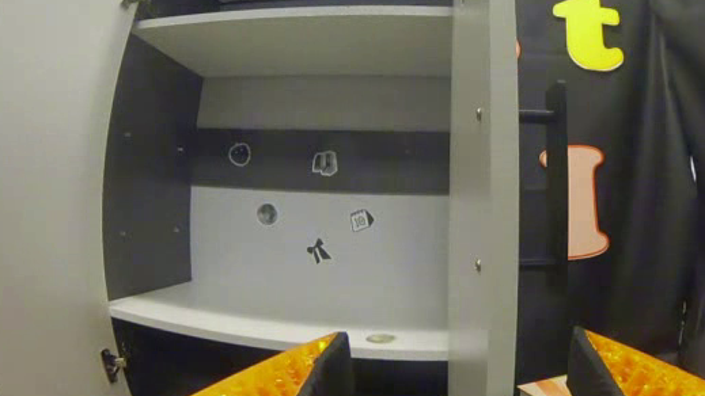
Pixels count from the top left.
Find the depth of the surface at x=290, y=332. Use inches. Return JSON.
=> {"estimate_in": 20.5}
Find the depth of the surface at x=372, y=57. Use inches. Return JSON.
=> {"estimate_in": 26.8}
Say how far the surface at x=272, y=111 is from the surface at x=381, y=259. Use inches. Return JSON.
=> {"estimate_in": 14.4}
Depth-wise, which is further back, the surface at x=698, y=80 or the surface at x=641, y=58? Return JSON.
=> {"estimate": "surface at x=641, y=58"}
Distance from the surface at x=698, y=80 to the surface at x=641, y=58? Use inches. Return JSON.
=> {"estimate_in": 7.9}
Which is at a greater distance from the camera, the surface at x=381, y=259 or the surface at x=314, y=387? Return JSON.
=> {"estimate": "surface at x=381, y=259"}
Quick one: depth of the surface at x=272, y=111? Use inches. Return JSON.
=> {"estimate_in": 31.4}
